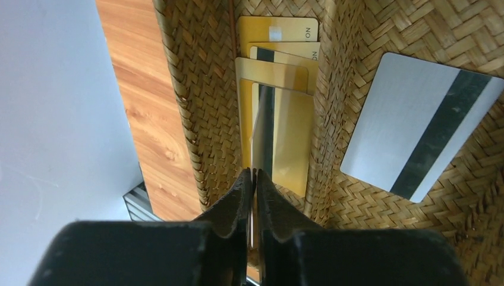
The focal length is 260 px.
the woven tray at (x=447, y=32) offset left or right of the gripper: right by 8.9 centimeters
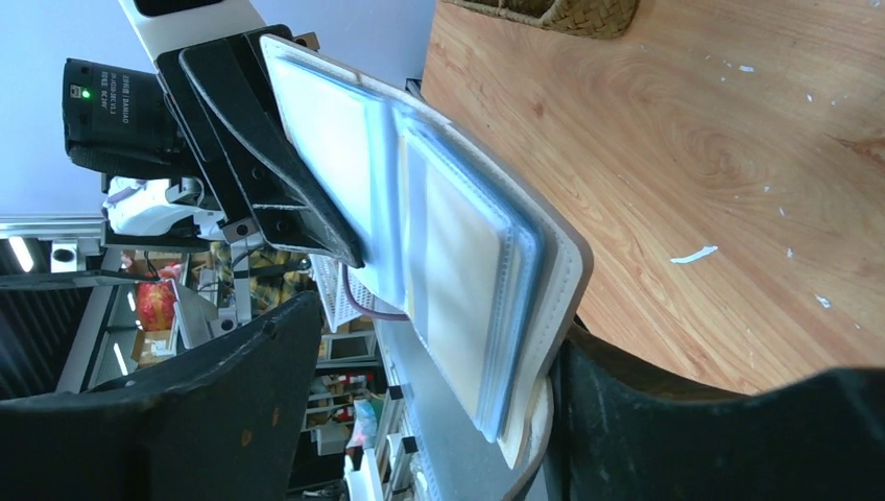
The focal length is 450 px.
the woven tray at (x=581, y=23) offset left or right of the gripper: right by 10.2 centimeters
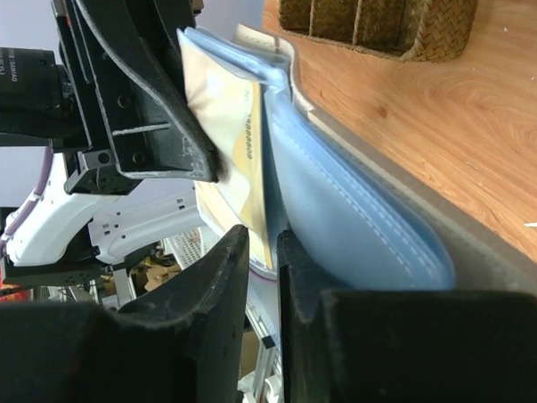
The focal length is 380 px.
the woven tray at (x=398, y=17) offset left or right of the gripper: right by 13.2 centimeters
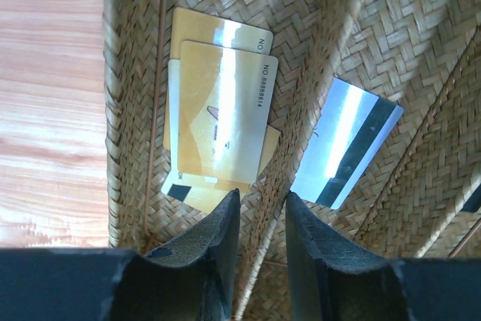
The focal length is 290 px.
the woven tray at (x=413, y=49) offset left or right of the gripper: right by 8.2 centimeters
